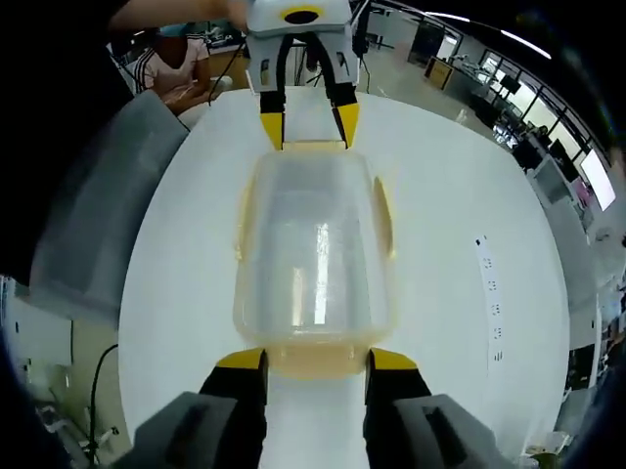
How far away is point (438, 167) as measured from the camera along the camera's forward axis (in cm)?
36.1

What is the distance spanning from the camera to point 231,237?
0.257 metres

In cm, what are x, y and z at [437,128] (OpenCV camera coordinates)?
(36.2, -35.8, 44.8)

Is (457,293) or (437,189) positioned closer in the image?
(457,293)

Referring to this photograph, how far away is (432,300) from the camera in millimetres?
243

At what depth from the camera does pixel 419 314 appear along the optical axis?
0.770ft

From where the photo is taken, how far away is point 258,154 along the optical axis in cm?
32.3

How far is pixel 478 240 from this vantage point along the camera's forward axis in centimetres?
29.4

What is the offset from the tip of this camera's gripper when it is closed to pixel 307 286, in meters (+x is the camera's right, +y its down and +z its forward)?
(-0.019, -0.016, 0.088)

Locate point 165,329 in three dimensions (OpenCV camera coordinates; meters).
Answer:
(-0.191, 0.103, 0.198)

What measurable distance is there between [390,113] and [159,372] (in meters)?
0.714

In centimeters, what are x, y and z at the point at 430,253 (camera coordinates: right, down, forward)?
(17.3, 0.6, 27.3)

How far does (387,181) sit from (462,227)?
0.162m

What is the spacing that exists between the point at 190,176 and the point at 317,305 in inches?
11.93

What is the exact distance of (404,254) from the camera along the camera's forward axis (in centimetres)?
26.8

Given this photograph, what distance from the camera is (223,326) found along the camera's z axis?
212 mm

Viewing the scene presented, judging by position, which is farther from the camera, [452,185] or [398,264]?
[452,185]

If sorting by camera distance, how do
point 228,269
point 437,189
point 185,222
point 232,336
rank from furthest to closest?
1. point 437,189
2. point 185,222
3. point 228,269
4. point 232,336

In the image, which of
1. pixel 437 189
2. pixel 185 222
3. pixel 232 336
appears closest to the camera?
pixel 232 336

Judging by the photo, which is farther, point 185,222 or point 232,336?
point 185,222

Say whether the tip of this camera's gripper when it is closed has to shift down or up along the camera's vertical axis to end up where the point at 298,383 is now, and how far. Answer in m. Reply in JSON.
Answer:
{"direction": "down", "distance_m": 0.093}

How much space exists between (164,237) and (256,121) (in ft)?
0.995

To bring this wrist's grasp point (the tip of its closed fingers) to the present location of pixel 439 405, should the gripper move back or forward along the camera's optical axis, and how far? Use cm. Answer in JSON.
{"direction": "back", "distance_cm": 8.1}

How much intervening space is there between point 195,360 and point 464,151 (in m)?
0.734

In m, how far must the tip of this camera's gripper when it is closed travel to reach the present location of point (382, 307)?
0.131

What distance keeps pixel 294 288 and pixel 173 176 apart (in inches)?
12.11

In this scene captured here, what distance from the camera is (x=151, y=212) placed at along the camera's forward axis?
10.36 inches
